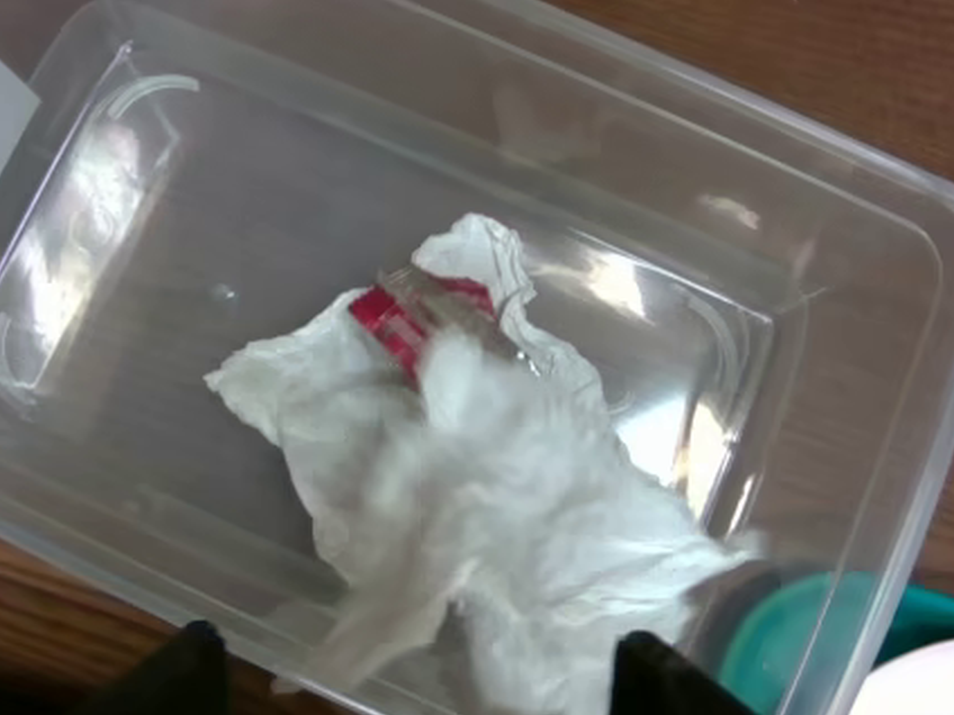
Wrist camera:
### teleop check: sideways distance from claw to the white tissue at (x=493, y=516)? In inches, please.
right: 1.0

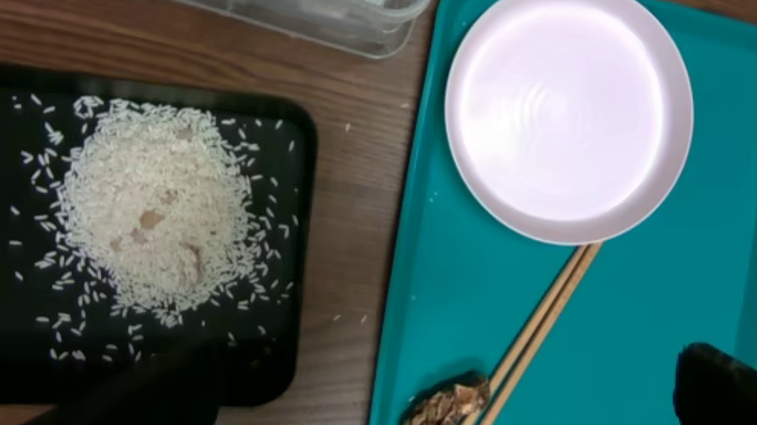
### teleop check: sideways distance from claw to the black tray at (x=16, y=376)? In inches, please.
left: 10.5

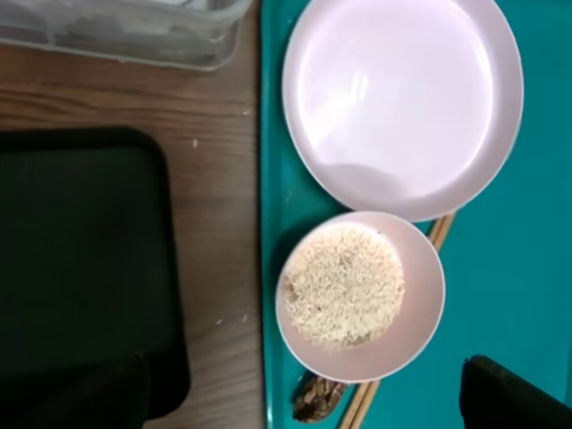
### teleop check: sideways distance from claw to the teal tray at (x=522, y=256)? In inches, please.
right: 7.4

